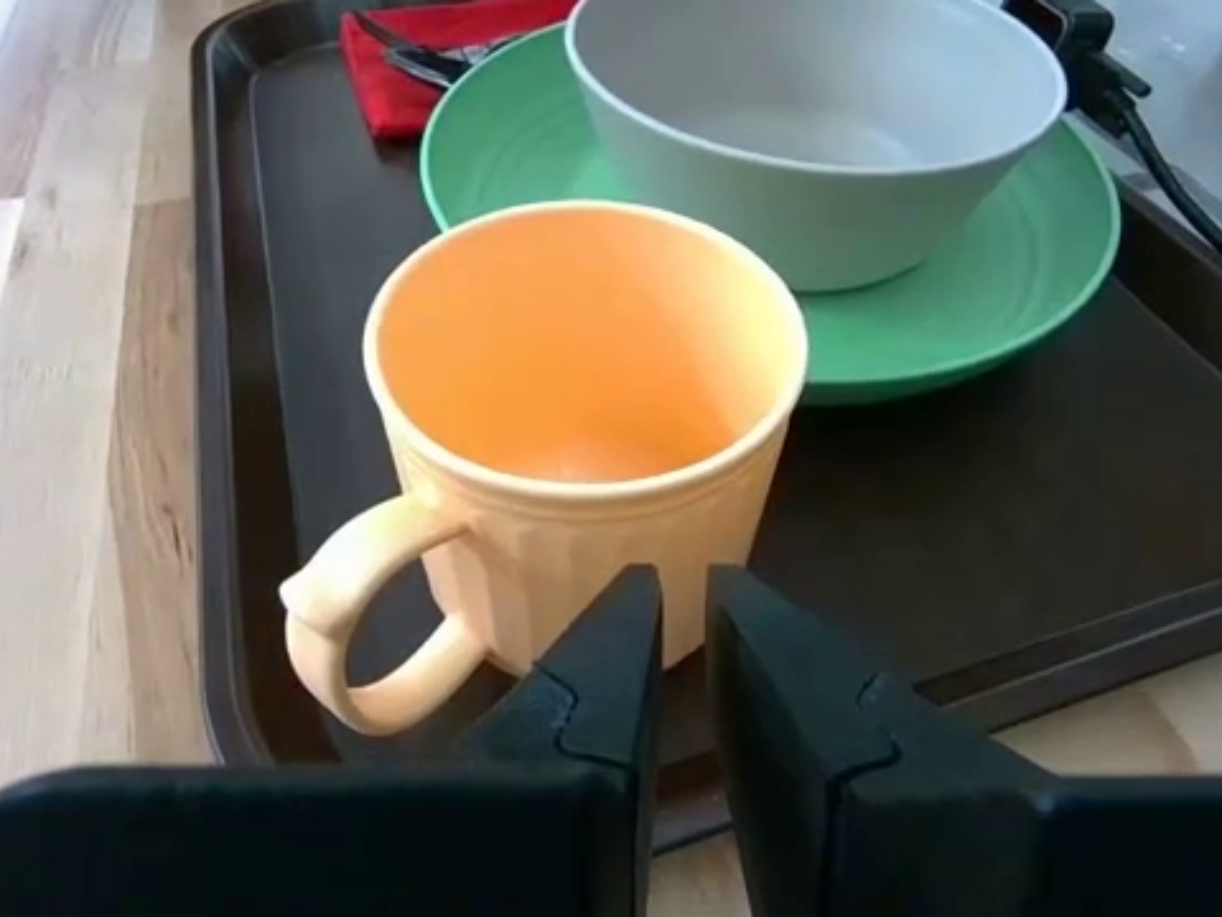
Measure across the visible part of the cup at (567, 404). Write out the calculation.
Physical size ≈ 11.0 cm
Opposite edges: (487, 659), (631, 205)
Apparent size = √((631 - 487)² + (659 - 205)²) = 476 px
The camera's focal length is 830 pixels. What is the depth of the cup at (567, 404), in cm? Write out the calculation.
Distance from the camera = focal length · physical size / apparent size = 830 · 11.0 / 476 = 19.2 cm
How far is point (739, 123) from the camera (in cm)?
37.4
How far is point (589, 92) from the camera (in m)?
0.264
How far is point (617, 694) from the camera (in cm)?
7.0
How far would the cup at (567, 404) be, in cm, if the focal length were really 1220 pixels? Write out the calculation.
Distance from the camera = focal length · physical size / apparent size = 1220 · 11.0 / 476 = 28.2 cm
